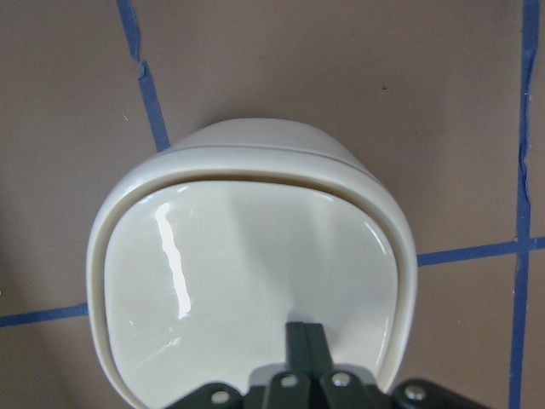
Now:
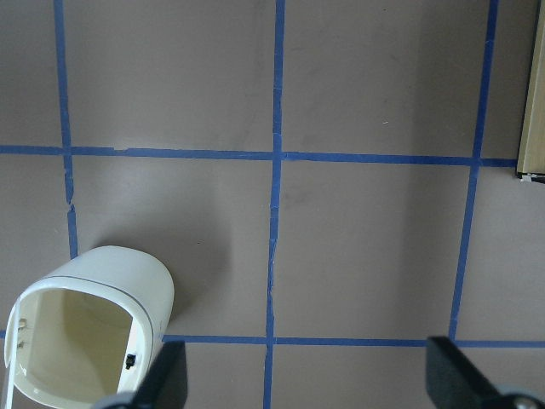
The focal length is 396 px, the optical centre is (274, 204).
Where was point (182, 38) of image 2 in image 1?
out of view
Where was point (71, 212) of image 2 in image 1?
[146, 77]
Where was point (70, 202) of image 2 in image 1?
[139, 57]
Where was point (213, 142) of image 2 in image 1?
out of view
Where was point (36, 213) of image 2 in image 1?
[85, 92]
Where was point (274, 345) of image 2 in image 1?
[531, 252]
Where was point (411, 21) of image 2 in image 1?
out of view
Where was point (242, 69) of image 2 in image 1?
out of view
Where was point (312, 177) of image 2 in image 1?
out of view
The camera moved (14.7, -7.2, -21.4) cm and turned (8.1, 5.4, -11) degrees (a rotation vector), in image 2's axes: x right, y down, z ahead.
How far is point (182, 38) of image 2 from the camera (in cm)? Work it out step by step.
Match in image 1: out of view, so can't triangulate
Depth by eye ≈ 43.1 cm
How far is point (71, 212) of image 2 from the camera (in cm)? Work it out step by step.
Match in image 1: (146, 77)
Lens distortion: small
Without the rotation = (146, 77) rotated by (-8.1, -5.4, 11) degrees = (131, 108)
Disparity in y = 108 - 212 = -104 px
Pixels from centre = 108 - 204 = -96 px
Depth = (focal length × move down - pixels from centre × move ahead) / disparity = (396 × (-7.2) - (-96) × (-21.4)) / (-104) = (-2851.2 - 2054.4) / (-104) = -4905.6 / (-104) = 47.2 cm
